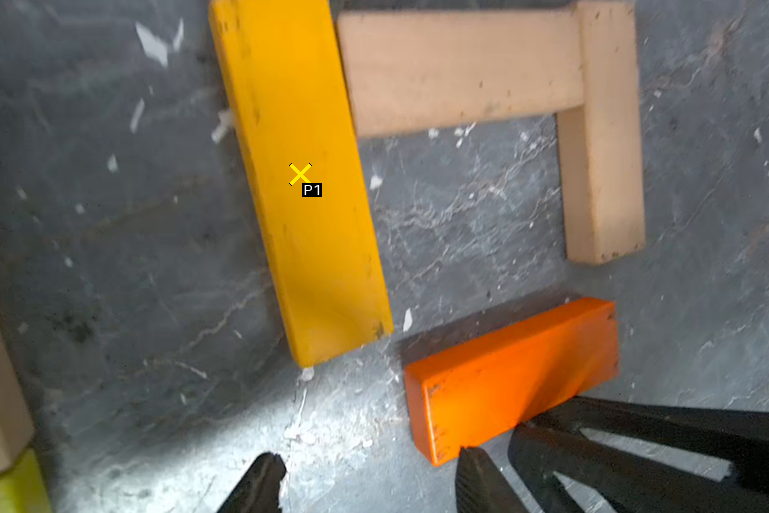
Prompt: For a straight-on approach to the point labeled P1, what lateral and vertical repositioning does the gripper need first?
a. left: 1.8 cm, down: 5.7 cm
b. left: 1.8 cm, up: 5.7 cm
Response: b

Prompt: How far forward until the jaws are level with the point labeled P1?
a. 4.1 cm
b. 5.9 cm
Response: a

